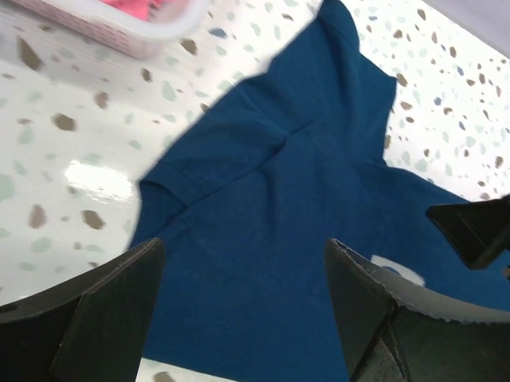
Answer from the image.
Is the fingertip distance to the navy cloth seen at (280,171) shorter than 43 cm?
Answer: yep
